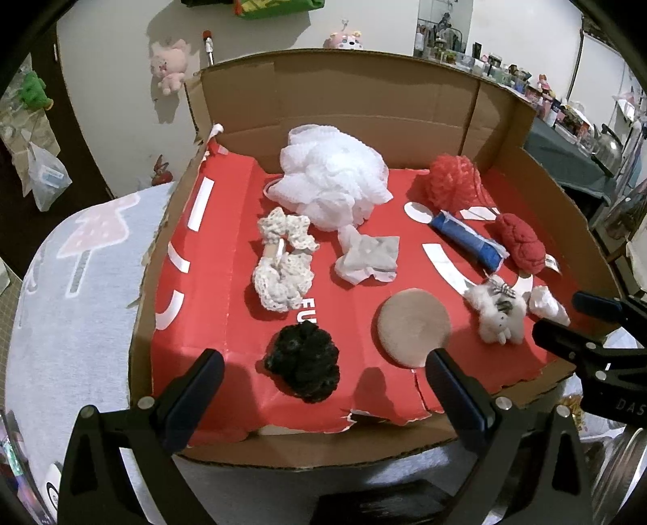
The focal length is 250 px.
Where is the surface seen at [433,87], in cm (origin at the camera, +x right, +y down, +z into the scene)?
(11.1, -19.5, 17.5)

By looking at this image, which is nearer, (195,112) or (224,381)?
(224,381)

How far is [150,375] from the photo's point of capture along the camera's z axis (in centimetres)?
9.0

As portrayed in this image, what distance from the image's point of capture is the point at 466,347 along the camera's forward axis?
0.495 ft

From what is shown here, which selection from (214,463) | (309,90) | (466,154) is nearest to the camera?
(214,463)

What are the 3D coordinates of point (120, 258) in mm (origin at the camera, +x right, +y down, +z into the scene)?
(-214, -23, 196)

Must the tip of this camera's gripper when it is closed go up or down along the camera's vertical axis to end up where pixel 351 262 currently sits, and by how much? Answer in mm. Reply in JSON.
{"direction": "up", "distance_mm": 47}

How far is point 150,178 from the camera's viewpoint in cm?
109.7

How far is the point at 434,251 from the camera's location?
7.77 inches

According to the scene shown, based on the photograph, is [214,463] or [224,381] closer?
[214,463]

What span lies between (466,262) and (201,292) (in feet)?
0.699

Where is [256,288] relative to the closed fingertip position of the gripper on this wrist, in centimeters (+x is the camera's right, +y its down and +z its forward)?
(-3.9, -3.0, 0.9)

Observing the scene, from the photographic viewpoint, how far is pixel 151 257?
111 millimetres

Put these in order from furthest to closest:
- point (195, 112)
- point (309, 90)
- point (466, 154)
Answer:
1. point (466, 154)
2. point (309, 90)
3. point (195, 112)

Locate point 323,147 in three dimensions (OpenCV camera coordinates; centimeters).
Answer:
(0.0, -10.0, 16.7)

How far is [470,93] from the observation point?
175mm

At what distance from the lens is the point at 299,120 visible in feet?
0.676

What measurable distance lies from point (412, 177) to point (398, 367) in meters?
0.217

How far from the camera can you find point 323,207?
177 millimetres

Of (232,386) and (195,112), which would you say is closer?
(232,386)

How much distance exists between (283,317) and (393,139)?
216mm

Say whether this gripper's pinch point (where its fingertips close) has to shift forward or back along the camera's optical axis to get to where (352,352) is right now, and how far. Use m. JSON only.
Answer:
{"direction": "forward", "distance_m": 0.021}

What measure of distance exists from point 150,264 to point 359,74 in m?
0.228

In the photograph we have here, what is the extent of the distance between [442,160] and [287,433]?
10.26 inches

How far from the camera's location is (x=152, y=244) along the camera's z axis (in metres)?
0.115

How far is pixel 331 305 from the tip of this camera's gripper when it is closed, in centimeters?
4.4

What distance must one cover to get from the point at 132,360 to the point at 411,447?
13.4cm
